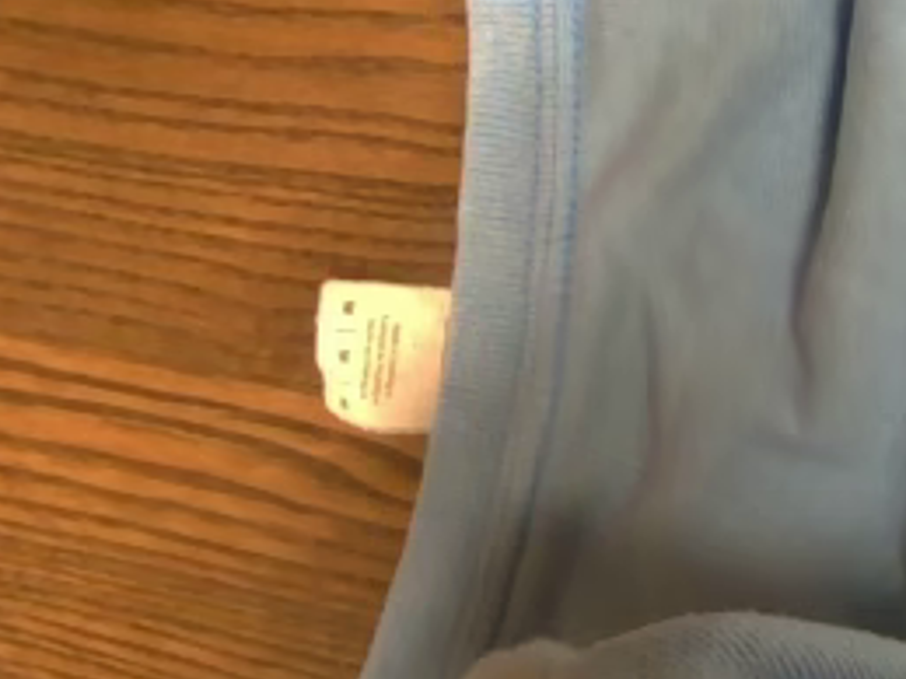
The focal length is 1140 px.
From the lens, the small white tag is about 206 millimeters away.
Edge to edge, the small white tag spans 23 millimeters.
